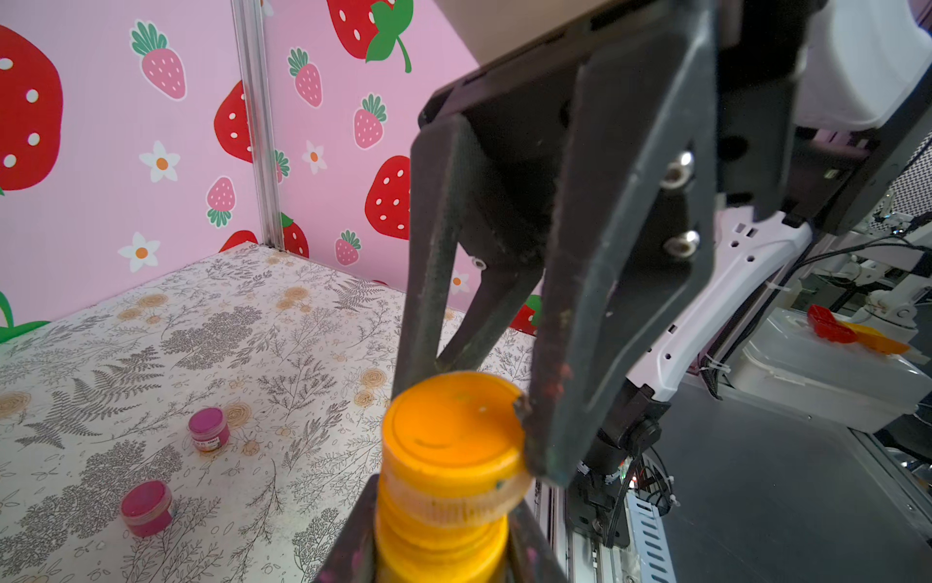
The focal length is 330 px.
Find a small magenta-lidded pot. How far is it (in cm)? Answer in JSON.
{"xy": [147, 501], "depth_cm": 28.9}
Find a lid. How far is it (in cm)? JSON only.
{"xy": [208, 421], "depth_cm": 35.8}
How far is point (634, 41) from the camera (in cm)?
5.8
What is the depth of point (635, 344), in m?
0.08
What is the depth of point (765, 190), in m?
0.08
